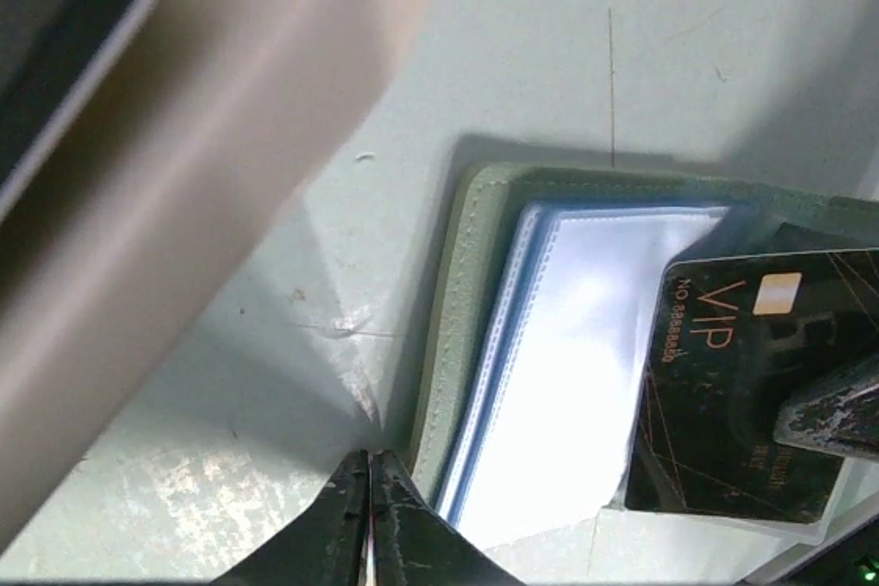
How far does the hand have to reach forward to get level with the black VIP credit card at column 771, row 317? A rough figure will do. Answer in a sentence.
Along the tool axis, the black VIP credit card sits beyond the tool tip by 3 centimetres.
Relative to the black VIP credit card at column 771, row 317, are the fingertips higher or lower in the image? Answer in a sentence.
The fingertips are lower in the image.
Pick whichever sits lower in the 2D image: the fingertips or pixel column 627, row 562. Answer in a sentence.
Pixel column 627, row 562 is lower in the 2D image.
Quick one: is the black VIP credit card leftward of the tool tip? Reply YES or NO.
NO.
